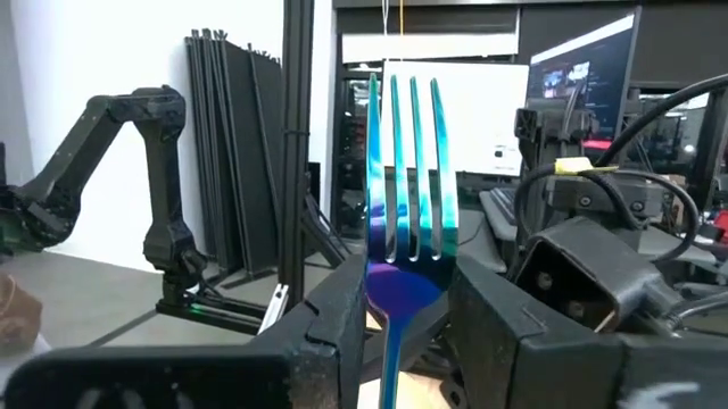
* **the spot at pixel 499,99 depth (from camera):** 281 cm
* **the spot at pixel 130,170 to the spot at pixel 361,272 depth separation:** 255 cm
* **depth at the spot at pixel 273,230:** 305 cm
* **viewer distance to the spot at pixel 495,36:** 295 cm
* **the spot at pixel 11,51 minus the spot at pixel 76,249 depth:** -46 cm
